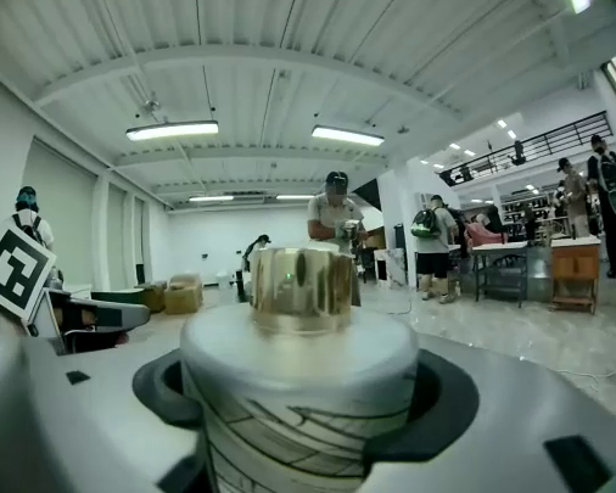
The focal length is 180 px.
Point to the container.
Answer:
(301,404)

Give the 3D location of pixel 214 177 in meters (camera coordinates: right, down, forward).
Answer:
(-2.206, -1.636, 3.880)

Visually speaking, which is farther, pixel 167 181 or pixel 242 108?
pixel 167 181

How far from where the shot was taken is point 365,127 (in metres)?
2.61

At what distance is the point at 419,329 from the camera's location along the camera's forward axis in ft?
5.91

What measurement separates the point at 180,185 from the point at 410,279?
18.796ft

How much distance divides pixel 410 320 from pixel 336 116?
2.95 m

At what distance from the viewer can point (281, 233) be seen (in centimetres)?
576.1

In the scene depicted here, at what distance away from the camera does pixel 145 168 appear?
2.76 metres

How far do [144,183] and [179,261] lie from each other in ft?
8.25

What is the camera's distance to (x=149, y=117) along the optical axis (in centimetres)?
156.1

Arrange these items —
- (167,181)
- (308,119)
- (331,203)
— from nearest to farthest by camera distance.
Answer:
(331,203), (308,119), (167,181)

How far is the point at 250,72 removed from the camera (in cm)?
138.7

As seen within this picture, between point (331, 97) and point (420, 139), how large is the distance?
85.57 inches

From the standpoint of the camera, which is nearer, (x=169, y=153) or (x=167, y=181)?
(x=169, y=153)

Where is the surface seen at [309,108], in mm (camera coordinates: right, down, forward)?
(38, -1857, 2114)

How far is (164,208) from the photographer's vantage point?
14.849 ft

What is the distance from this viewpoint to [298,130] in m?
2.62
